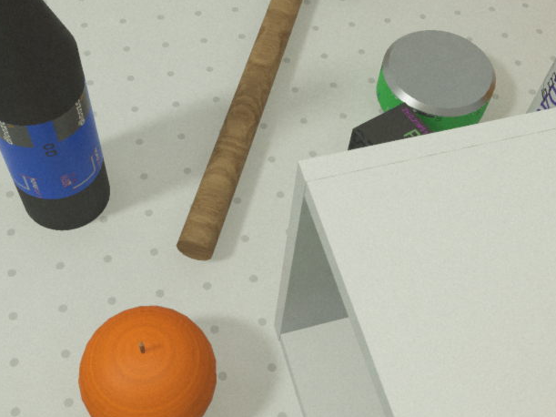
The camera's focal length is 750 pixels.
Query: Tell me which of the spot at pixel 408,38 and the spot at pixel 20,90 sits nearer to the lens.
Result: the spot at pixel 20,90
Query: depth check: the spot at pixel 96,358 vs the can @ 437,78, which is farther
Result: the can @ 437,78
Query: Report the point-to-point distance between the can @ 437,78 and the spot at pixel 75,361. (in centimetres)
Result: ~32.1 cm
